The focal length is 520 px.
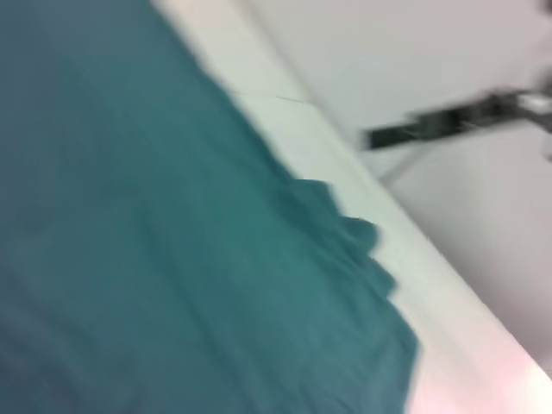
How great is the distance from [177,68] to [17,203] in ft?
1.021

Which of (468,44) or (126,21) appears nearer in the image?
(126,21)

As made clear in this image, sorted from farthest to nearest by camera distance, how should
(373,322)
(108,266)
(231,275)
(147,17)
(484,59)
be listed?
1. (484,59)
2. (147,17)
3. (373,322)
4. (231,275)
5. (108,266)

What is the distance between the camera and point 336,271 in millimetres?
511

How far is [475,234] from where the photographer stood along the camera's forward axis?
774 millimetres

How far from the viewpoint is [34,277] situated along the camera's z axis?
11.11 inches

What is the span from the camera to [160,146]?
454 mm

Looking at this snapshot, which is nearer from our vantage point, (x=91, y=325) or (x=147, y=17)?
(x=91, y=325)

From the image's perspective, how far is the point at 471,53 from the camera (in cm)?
73.0

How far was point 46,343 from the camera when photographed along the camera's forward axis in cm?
26.1

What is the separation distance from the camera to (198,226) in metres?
0.414

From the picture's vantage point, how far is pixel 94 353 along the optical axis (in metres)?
0.276

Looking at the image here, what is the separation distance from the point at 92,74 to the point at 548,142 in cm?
58.1

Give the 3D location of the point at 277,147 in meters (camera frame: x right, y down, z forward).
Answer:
(0.009, -0.077, 0.639)

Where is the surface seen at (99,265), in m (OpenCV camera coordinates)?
(-0.103, 0.033, 0.319)

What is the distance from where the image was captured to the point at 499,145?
737 mm

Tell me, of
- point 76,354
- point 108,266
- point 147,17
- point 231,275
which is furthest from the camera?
point 147,17

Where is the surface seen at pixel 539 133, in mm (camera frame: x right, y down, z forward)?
(360, -103, 710)

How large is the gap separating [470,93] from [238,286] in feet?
1.671

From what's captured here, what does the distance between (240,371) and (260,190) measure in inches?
8.64

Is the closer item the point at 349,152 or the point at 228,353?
the point at 228,353

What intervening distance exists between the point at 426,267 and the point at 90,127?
482 mm

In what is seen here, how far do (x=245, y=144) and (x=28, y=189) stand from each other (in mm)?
280
